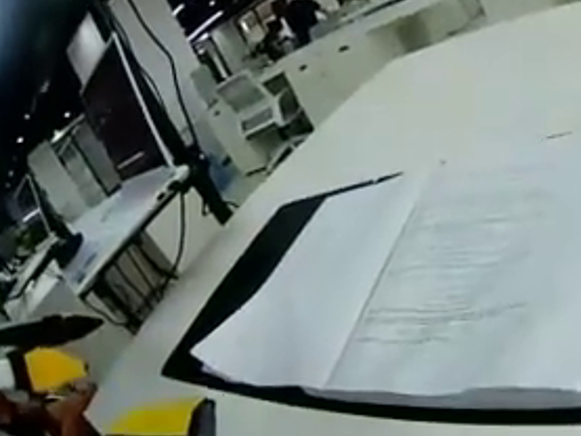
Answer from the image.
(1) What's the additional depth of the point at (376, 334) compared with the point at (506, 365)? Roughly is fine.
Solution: around 10 cm
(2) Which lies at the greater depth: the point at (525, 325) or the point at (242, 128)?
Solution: the point at (242, 128)
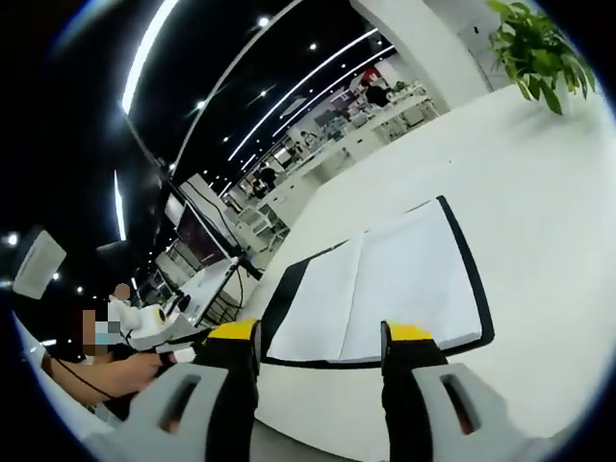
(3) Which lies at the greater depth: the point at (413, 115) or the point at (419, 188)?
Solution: the point at (413, 115)
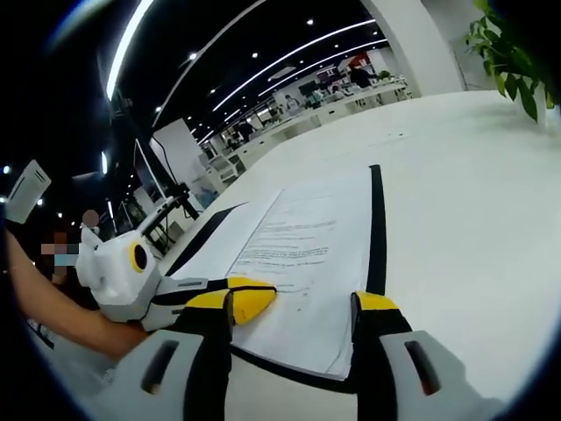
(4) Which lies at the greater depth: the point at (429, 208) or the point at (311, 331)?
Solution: the point at (429, 208)
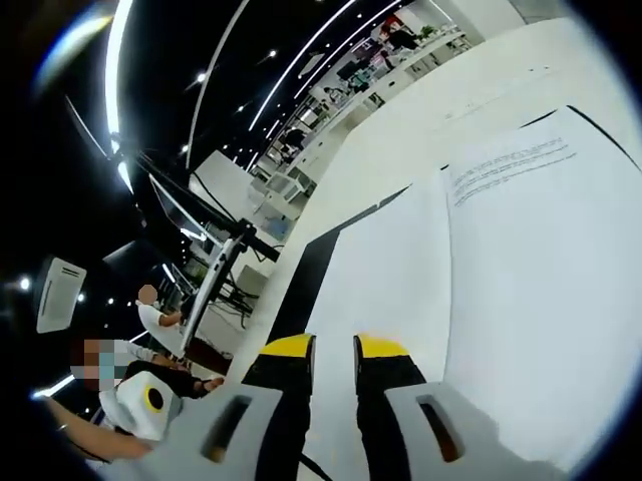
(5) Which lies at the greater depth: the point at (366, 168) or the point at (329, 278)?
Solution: the point at (366, 168)
